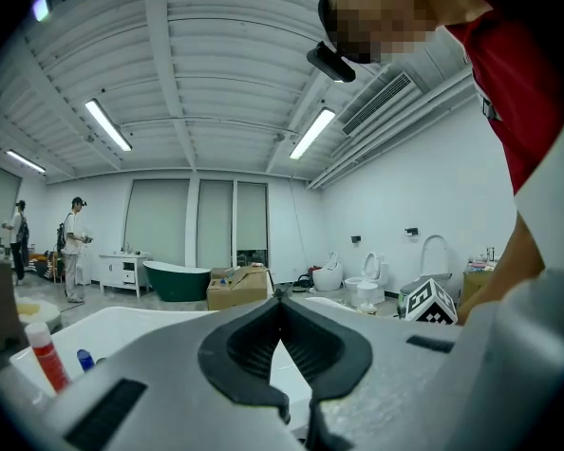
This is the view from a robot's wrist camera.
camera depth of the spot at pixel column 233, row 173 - 3.38 m
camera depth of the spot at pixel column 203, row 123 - 1.92 m
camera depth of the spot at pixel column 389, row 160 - 2.15 m
